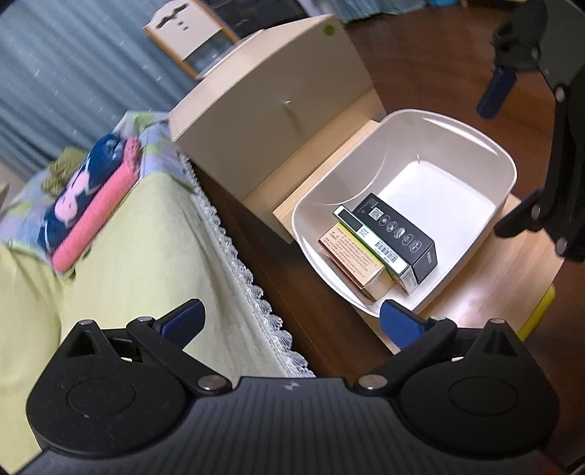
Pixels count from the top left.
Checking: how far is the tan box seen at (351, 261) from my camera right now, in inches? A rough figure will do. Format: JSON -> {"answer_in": 14}
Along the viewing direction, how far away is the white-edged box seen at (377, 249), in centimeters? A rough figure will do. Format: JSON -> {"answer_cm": 33}
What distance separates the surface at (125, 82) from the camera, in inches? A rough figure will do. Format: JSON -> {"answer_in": 49}
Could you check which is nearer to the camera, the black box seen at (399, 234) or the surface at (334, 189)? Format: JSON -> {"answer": "black box seen at (399, 234)"}
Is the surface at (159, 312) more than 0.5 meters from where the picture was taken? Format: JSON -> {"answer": false}
